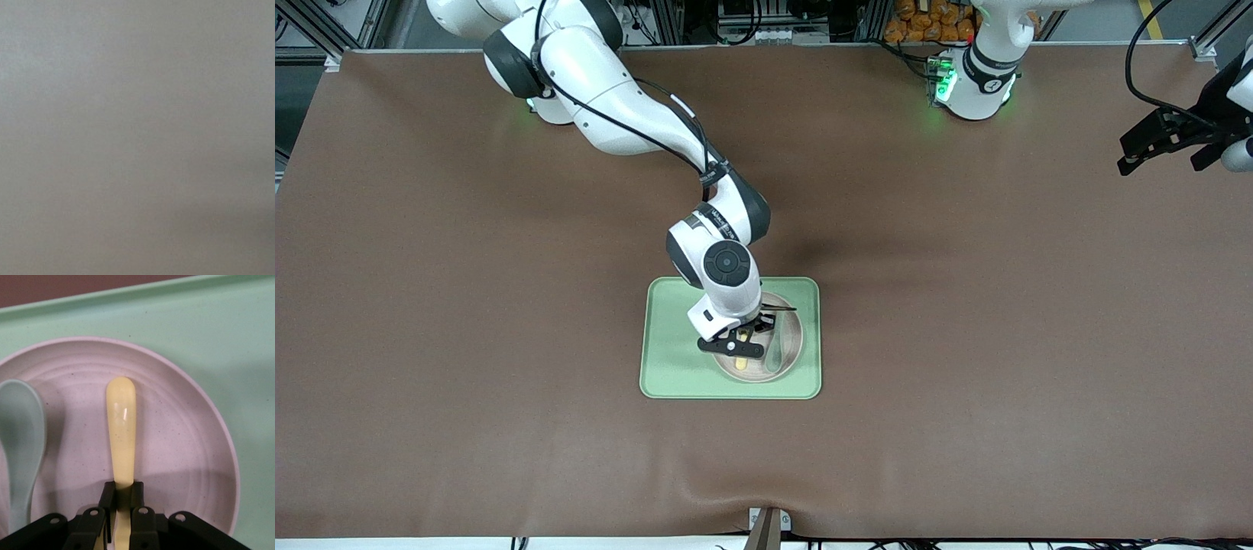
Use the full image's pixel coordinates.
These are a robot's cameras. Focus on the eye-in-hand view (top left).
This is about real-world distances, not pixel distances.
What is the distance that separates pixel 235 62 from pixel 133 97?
0.525 feet

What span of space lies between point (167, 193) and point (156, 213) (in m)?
0.036

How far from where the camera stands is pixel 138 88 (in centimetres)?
62.3

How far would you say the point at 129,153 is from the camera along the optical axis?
24.81 inches

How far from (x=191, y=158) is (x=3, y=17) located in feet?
1.145

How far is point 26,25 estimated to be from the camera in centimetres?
61.5

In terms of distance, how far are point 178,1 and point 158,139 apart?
203 mm

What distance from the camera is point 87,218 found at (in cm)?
63.7

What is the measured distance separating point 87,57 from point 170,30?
0.422 ft

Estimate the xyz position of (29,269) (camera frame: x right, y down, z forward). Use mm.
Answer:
(-172, 209, 643)

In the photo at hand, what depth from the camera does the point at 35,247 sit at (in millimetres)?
640

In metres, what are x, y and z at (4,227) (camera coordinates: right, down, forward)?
(-0.208, 0.141, 0.638)

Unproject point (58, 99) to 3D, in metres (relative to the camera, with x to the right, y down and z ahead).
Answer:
(-0.119, -0.058, 0.623)

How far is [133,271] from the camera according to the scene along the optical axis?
64.3cm

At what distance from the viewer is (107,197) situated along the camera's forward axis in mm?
635

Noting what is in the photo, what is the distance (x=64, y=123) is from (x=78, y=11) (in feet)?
0.545

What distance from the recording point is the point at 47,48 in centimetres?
61.8

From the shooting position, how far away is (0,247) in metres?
0.640
